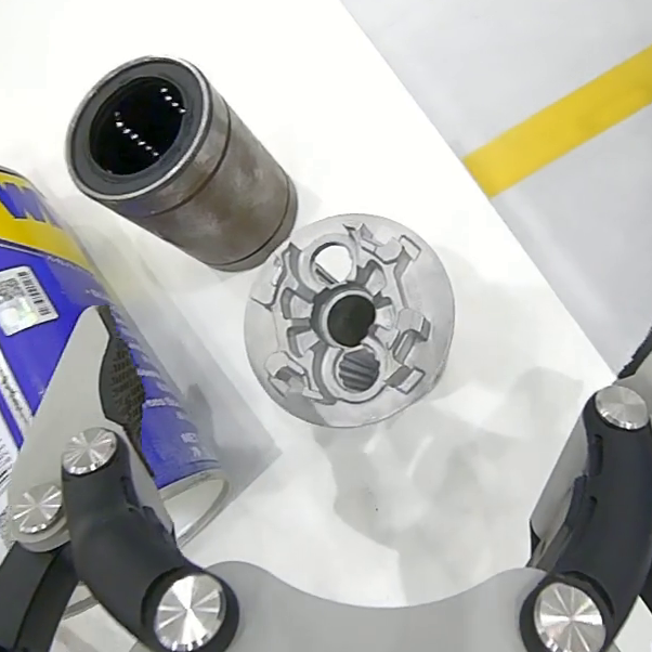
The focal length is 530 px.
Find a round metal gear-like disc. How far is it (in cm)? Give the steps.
Position in the image: (348, 313)
Edge pixels: (349, 214), (349, 426)
Apparent size = 426 - 214 = 212 px
Physical size ≈ 5.4 cm
Distance = focal length * physical size / apparent size = 530 * 5.4 / 212 = 13.5 cm
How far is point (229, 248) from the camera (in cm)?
18.9
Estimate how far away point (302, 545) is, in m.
0.177
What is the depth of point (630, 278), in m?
0.870
